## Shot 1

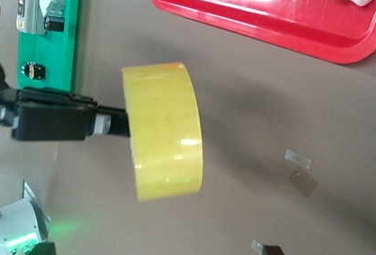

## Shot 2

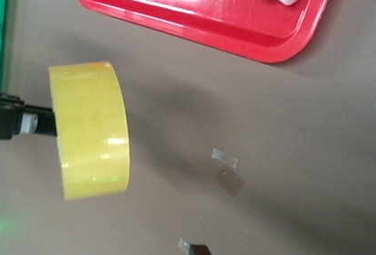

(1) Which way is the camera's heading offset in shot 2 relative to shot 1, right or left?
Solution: right
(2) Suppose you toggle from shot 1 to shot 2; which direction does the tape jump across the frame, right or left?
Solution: left
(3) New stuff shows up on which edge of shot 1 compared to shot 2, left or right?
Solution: left
